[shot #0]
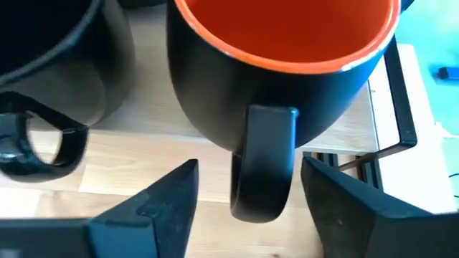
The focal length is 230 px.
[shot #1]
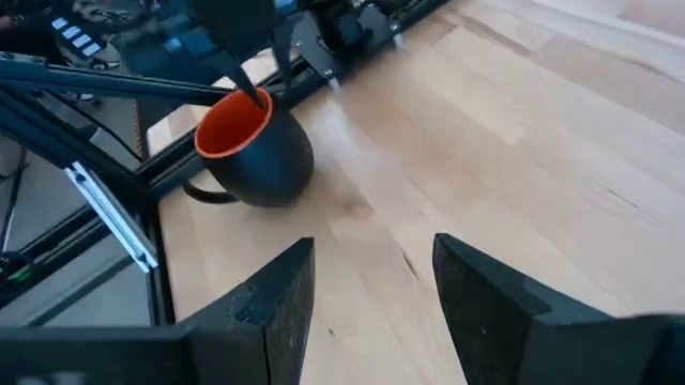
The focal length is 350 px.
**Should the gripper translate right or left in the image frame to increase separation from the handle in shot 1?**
right

